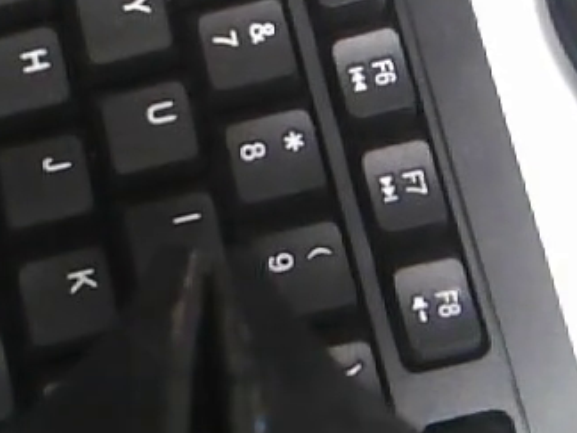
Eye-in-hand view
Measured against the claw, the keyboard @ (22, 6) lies left.
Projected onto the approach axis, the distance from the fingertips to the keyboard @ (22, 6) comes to 4.6 centimetres.
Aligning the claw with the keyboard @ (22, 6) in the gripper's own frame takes 3.1 centimetres to the left and 3.8 centimetres up.
